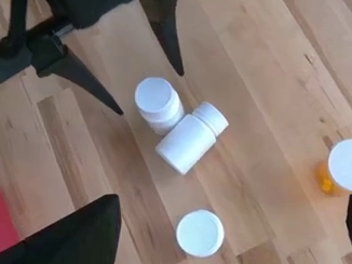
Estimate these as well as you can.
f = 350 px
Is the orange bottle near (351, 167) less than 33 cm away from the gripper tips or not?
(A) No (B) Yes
(B) Yes
